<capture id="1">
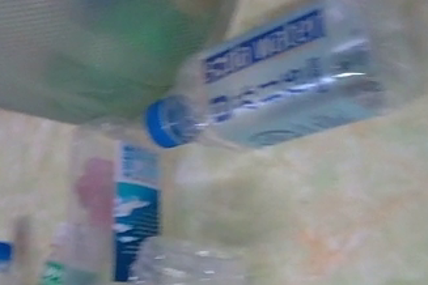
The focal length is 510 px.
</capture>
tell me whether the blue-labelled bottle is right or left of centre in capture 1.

right

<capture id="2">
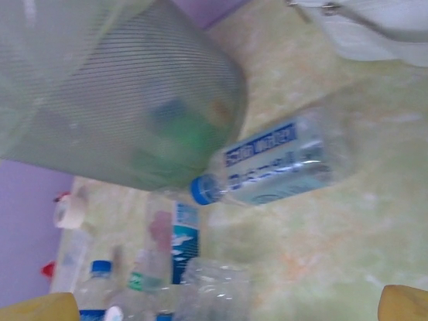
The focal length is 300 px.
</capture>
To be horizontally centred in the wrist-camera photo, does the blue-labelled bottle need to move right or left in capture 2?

left

